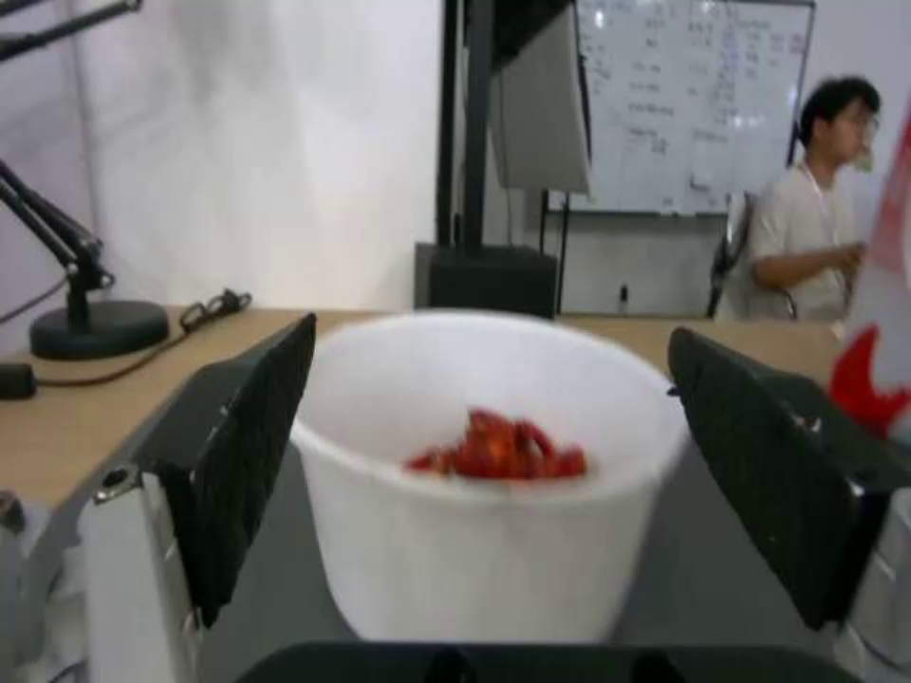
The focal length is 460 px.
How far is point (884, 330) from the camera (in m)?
0.463
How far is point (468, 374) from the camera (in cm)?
38.0
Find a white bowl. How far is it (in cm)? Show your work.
Position in the image: (432, 558)
Edges: (306, 473), (660, 482)
Span in the image = sqrt((660 - 306)^2 + (482 - 473)^2) = 354 px
True span: about 16.8 cm
Depth = focal length * true span / span in the image = 460 * 16.8 / 354 = 21.8 cm
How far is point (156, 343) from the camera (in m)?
0.601
